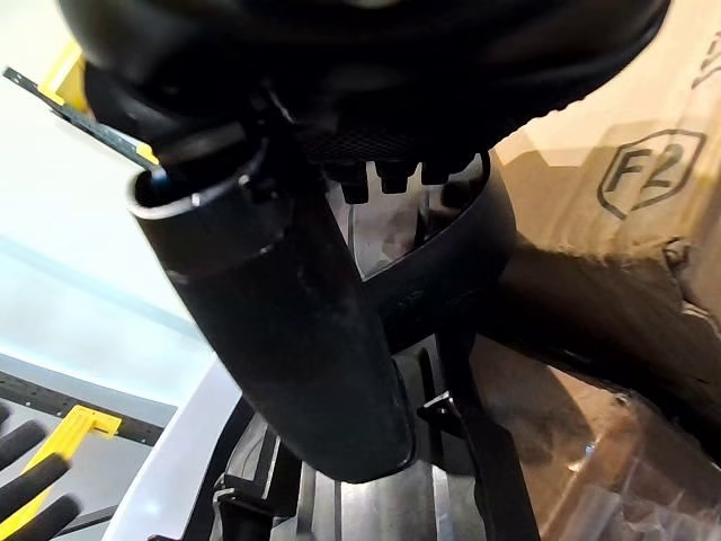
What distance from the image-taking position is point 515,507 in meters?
0.084

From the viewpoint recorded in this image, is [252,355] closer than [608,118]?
Yes

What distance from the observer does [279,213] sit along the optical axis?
0.179ft

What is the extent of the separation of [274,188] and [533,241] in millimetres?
96

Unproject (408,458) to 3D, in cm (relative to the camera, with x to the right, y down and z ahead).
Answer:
(1.3, 4.8, 9.1)

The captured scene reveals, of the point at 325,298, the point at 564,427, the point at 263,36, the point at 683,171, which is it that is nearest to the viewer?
the point at 263,36

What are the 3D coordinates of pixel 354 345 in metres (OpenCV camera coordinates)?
(-0.001, 0.014, 0.071)

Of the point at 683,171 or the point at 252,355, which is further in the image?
the point at 683,171

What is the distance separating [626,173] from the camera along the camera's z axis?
0.101 meters

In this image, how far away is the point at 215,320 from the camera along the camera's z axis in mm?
62

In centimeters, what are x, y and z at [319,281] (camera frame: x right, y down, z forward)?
(-0.7, 0.0, 6.2)

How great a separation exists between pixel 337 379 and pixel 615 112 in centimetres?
12.2

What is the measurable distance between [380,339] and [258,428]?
9.8 centimetres

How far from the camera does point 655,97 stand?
0.336ft

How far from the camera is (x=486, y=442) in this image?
0.090m

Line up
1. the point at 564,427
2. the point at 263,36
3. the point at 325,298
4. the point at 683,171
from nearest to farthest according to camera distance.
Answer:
the point at 263,36, the point at 325,298, the point at 683,171, the point at 564,427

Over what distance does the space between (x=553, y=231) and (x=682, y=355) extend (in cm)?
5.9

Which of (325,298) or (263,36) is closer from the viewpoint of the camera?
(263,36)

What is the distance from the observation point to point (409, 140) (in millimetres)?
61

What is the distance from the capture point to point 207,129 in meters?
0.051

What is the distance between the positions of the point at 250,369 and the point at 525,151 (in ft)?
0.429

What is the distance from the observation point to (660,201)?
9.3 centimetres

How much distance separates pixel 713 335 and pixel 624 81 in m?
0.084
